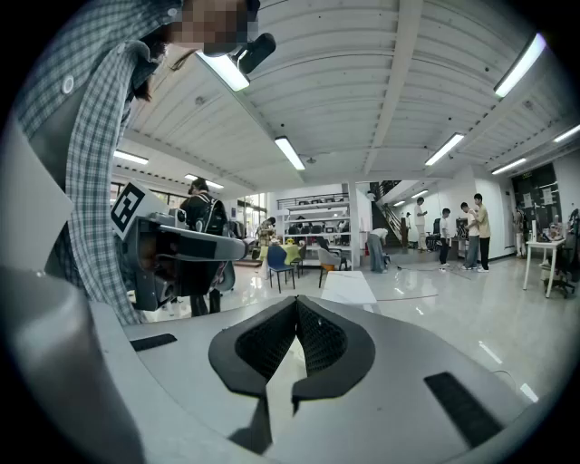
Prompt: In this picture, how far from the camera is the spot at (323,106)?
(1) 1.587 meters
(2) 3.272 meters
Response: 1

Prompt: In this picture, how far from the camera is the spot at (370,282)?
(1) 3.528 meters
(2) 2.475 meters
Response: 2

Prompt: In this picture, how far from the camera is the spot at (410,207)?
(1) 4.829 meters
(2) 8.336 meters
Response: 1

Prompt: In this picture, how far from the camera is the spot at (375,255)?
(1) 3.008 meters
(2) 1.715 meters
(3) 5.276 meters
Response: 1

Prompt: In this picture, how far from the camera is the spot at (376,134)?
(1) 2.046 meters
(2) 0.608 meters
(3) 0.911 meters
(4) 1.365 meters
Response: 1

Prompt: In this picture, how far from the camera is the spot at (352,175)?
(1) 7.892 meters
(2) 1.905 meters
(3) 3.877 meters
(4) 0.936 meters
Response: 3

